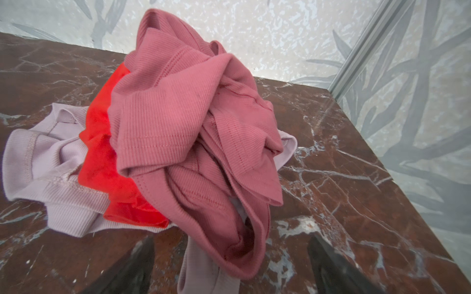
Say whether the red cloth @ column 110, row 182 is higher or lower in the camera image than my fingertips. Higher
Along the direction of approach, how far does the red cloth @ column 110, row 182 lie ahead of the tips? 3.7 cm
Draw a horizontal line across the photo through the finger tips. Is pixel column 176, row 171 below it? No
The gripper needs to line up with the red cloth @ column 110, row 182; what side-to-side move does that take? Left 8.6 cm
